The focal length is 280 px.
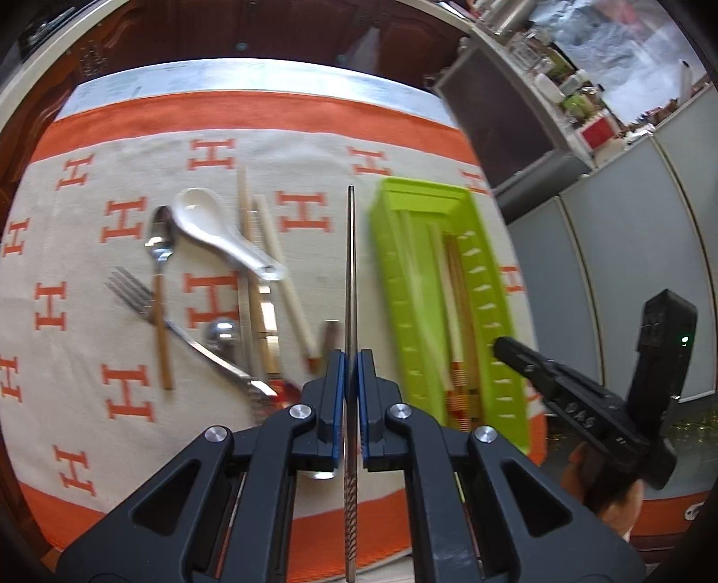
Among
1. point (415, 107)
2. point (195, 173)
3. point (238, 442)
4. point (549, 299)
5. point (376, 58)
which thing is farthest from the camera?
point (376, 58)

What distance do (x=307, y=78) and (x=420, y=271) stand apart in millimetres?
320

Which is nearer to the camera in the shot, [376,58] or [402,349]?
[402,349]

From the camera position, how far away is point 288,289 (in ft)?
0.72

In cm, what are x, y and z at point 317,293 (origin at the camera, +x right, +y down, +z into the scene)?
(-2.8, 1.0, 23.0)

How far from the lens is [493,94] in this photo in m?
0.64

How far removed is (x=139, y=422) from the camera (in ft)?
0.47

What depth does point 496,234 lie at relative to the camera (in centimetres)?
34.6

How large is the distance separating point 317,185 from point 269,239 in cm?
7.7

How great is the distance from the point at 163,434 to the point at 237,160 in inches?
9.97

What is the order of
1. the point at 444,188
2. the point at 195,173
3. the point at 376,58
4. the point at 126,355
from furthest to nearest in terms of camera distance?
1. the point at 376,58
2. the point at 444,188
3. the point at 195,173
4. the point at 126,355

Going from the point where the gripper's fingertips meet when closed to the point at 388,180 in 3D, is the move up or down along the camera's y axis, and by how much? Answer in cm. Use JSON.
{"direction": "up", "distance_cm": 12.6}

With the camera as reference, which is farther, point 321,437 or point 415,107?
point 415,107

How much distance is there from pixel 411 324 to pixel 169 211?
0.22m

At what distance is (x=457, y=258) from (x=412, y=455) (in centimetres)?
26.1

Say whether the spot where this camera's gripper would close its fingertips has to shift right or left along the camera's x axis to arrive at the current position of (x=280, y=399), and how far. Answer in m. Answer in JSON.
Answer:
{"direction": "left", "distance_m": 0.051}

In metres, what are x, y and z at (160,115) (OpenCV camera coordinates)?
(-0.221, -0.194, 0.219)

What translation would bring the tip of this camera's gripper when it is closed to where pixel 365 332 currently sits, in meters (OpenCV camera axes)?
(0.012, 0.009, 0.104)

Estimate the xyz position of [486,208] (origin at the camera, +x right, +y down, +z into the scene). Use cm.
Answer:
(19.3, -10.6, 35.4)

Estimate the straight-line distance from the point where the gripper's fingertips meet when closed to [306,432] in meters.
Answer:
0.06

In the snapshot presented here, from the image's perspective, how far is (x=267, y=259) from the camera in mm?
195

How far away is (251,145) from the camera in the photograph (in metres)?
0.25

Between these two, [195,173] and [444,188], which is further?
[444,188]

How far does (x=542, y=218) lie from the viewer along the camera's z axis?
1.937 ft

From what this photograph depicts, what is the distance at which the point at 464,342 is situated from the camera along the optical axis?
0.872 feet

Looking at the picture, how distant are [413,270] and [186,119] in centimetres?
30.2

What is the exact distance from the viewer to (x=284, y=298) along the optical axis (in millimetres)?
218
